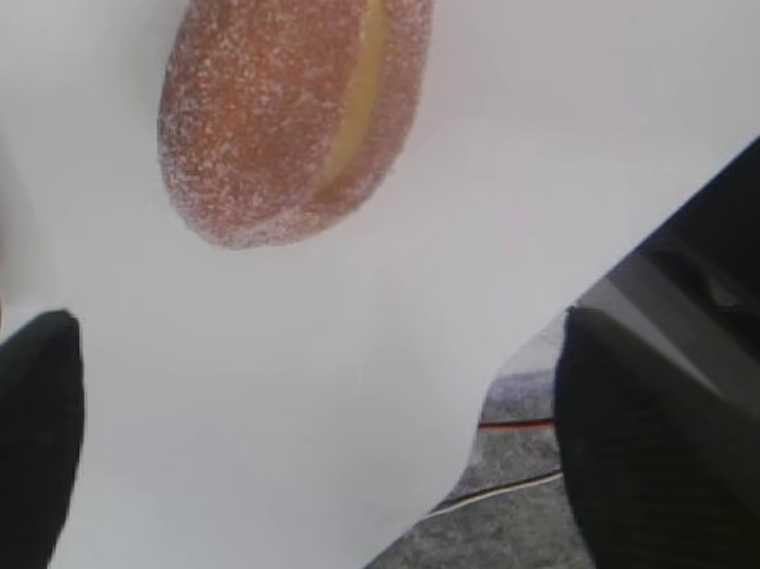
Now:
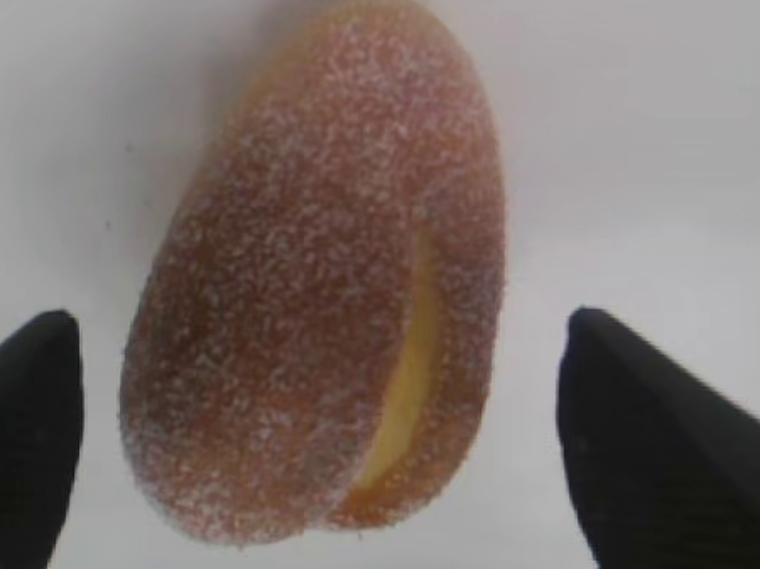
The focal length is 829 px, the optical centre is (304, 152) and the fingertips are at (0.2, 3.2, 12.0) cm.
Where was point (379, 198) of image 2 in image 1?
out of view
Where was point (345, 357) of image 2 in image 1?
[320, 43]
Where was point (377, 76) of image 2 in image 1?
out of view
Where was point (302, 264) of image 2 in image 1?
out of view
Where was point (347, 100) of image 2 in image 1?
out of view
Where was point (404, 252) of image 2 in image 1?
out of view
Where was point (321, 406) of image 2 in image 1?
[304, 79]
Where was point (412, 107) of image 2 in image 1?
out of view
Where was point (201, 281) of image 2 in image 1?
out of view
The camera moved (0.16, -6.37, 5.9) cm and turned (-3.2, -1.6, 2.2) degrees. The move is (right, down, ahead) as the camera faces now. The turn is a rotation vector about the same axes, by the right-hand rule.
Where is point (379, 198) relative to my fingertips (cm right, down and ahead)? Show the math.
Match in image 1: out of view, so can't triangulate
Estimated depth ~ 12.2 cm
Right of the camera = (x - centre x) * depth / focal length = (379 - 304) * 12.2 / 829 = 1.1 cm
Down from the camera = (y - centre y) * depth / focal length = (198 - 152) * 12.2 / 829 = 0.7 cm
Offset = (right, down, depth) - fingertips = (1.1, 0.7, 12.2) - (0.2, 3.2, 12.0) = (0.9, -2.5, 0.2) cm
Is that point where the fingertips would close? no
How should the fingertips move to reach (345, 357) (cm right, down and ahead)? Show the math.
Match in image 1: (320, 43)
Lens distortion: small
Without the rotation = (320, 43) rotated by (3.2, 1.6, -2.2) degrees = (338, -6)
Shift in y = -6 - 357 = -363 px
Pixels from centre = -6 - 152 = -158 px
Depth = (focal length * move down - pixels from centre * move ahead) / shift = (829 * (-6.37) - (-158) * 5.9) / (-363) = (-5280.73 - (-932.2)) / (-363) = -4348.53 / (-363) = 12.0 cm
Right of the camera = (x - centre x) * depth / focal length = (345 - 304) * 12.0 / 829 = 0.6 cm
Down from the camera = (y - centre y) * depth / focal length = (357 - 152) * 12.0 / 829 = 3.0 cm
Offset = (right, down, depth) - fingertips = (0.6, 3.0, 12.0) - (0.2, 3.2, 12.0) = (0.4, -0.2, 0.0) cm
Is that point where the fingertips would close? yes
